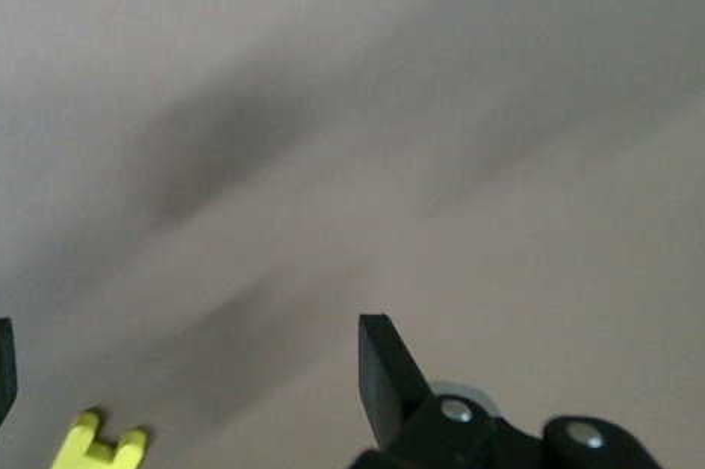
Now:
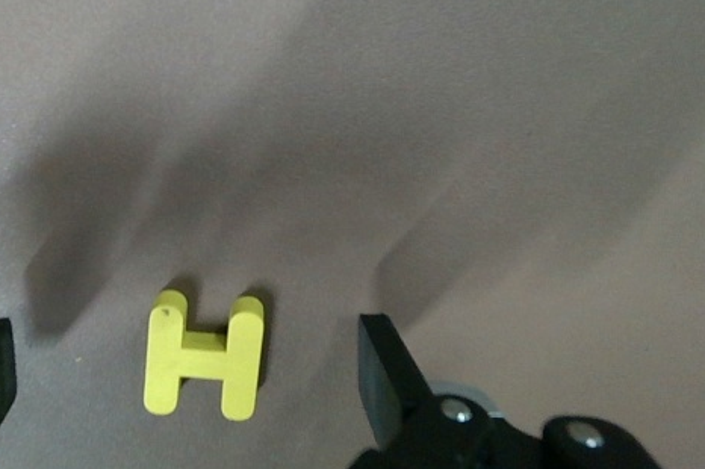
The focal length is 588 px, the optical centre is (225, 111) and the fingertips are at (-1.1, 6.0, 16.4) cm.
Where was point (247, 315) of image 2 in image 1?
[132, 446]
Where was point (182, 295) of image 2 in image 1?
[96, 417]
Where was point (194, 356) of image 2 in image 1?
[90, 462]
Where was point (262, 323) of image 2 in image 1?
[141, 452]
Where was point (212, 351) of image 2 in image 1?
[102, 462]
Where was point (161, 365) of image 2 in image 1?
[66, 462]
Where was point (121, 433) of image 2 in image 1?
out of view
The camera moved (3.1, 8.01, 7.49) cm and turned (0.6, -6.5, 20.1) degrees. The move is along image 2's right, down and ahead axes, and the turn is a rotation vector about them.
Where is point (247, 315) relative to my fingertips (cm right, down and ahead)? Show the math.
Same point in image 1: (132, 446)
Lens distortion: small
With the camera's turn undone = (132, 446) rotated by (-0.6, 6.5, -20.1) degrees = (320, 454)
Parallax in y = 454 - 315 = 139 px
Pixels from centre = 454 - 111 = 343 px
Depth = (focal length × move down - pixels from centre × move ahead) / parallax = (588 × 8.01 - 343 × 7.49) / 139 = (4709.88 - 2569.07) / 139 = 2140.81 / 139 = 15.4 cm
Right of the camera = (x - centre x) × depth / focal length = (247 - 225) × 15.4 / 588 = 0.6 cm
Down from the camera = (y - centre y) × depth / focal length = (315 - 111) × 15.4 / 588 = 5.3 cm
Offset = (right, down, depth) - fingertips = (0.6, 5.3, 15.4) - (-1.1, 6.0, 16.4) = (1.7, -0.7, -1.0) cm
Between the fingers? yes
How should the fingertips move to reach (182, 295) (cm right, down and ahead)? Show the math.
Same point in image 1: (96, 417)
Lens distortion: small
With the camera's turn undone = (96, 417) rotated by (-0.6, 6.5, -20.1) degrees = (276, 436)
Parallax in y = 436 - 295 = 141 px
Pixels from centre = 436 - 111 = 325 px
Depth = (focal length × move down - pixels from centre × move ahead) / parallax = (588 × 8.01 - 325 × 7.49) / 141 = (4709.88 - 2434.25) / 141 = 2275.63 / 141 = 16.1 cm
Right of the camera = (x - centre x) × depth / focal length = (182 - 225) × 16.1 / 588 = -1.2 cm
Down from the camera = (y - centre y) × depth / focal length = (295 - 111) × 16.1 / 588 = 5.0 cm
Offset = (right, down, depth) - fingertips = (-1.2, 5.0, 16.1) - (-1.1, 6.0, 16.4) = (-0.1, -1.0, -0.3) cm
Between the fingers? yes
